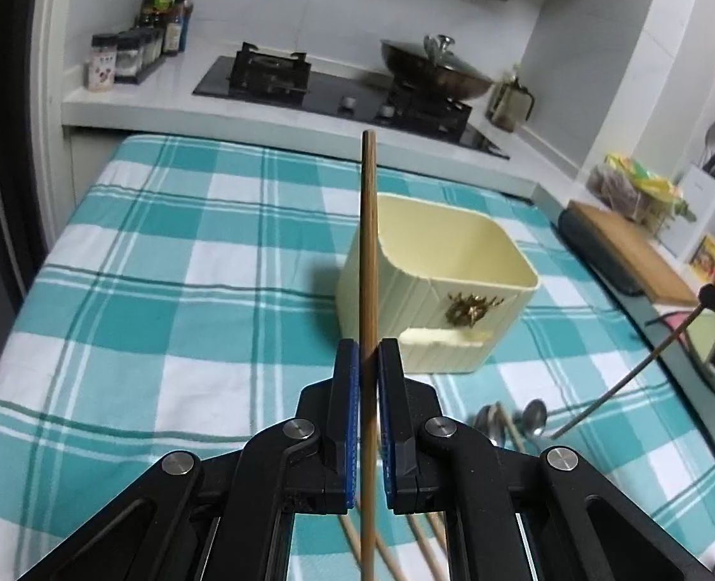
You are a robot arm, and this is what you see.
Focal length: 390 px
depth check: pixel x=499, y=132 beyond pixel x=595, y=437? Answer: Yes.
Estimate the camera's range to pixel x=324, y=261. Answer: 475 mm.
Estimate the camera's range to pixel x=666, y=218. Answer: 808 mm.
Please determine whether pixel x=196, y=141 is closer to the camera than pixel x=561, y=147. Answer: Yes.
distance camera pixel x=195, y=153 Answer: 574 mm.
